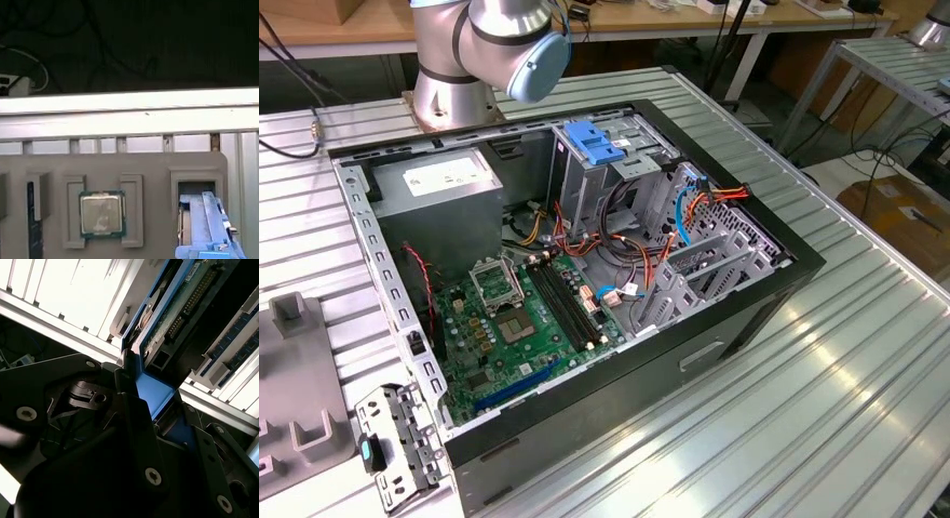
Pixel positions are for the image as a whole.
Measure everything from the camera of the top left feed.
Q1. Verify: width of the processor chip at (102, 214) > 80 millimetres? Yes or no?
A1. No

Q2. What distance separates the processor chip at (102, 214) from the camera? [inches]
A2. Around 12.8 inches

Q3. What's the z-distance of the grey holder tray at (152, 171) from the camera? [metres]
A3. Around 0.338 metres

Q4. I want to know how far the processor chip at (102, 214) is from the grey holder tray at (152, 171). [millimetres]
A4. Around 53 millimetres

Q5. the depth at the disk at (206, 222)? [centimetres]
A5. Around 19.6 centimetres

